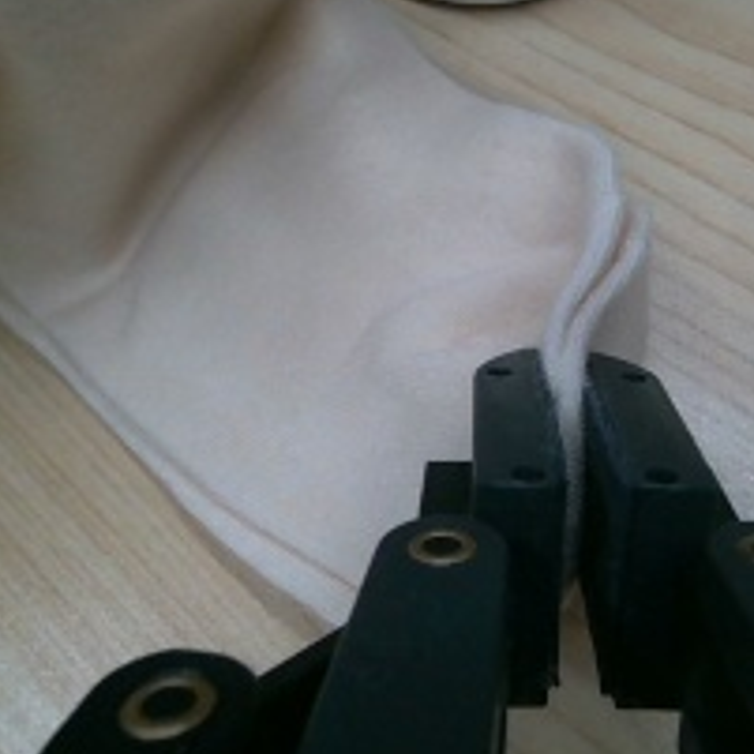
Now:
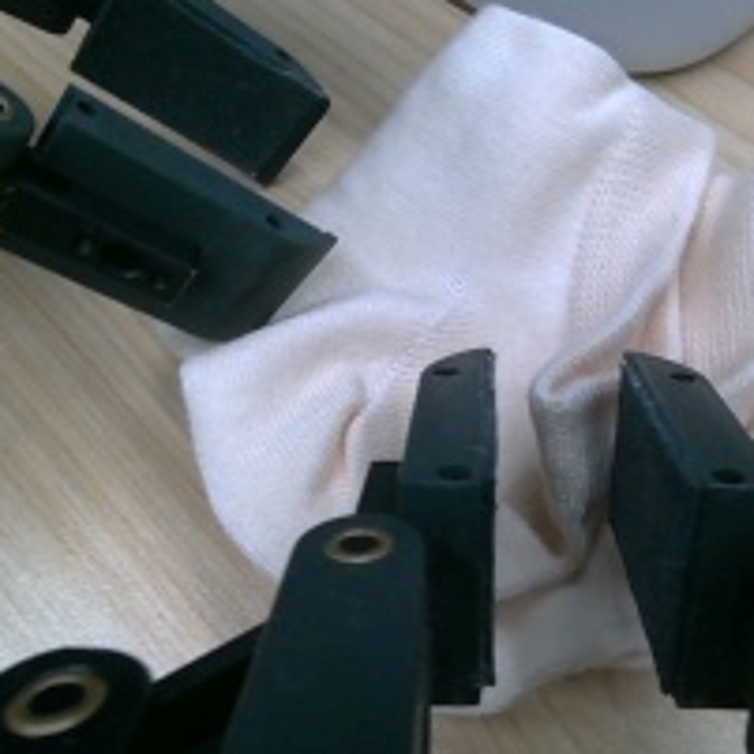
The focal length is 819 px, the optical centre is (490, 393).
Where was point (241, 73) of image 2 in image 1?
moved
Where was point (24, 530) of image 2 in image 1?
out of view
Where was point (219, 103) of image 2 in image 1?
moved
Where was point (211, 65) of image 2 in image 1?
moved
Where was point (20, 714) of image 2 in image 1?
on the gripper
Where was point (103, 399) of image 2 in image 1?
out of view
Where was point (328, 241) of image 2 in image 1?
moved
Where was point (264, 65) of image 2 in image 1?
moved
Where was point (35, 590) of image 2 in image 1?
out of view
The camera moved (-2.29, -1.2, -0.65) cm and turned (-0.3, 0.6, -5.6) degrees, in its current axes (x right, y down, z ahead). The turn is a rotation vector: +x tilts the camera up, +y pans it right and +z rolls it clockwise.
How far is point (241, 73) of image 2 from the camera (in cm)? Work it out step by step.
In image 1: it moved, so can't triangulate
Depth by eye ≈ 14.6 cm
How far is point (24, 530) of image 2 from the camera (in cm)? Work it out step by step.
In image 1: out of view, so can't triangulate
Depth by eye ≈ 13.0 cm
